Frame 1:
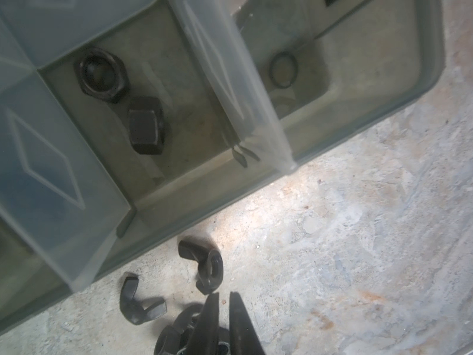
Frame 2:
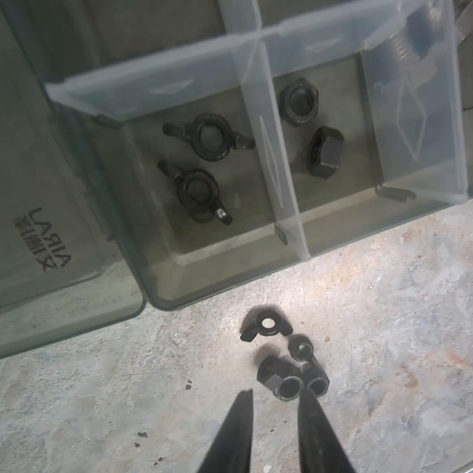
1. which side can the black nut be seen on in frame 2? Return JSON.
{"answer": "right"}
